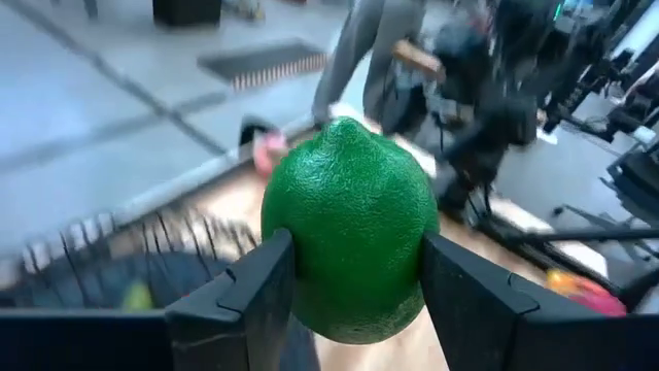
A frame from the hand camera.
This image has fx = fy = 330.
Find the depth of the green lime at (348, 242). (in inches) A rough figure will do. 4 in
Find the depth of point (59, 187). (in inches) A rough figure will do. 60 in
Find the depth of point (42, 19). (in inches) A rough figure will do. 104 in
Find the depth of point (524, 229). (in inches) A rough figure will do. 28 in
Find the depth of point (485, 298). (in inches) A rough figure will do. 3 in
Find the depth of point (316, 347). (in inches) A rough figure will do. 17 in
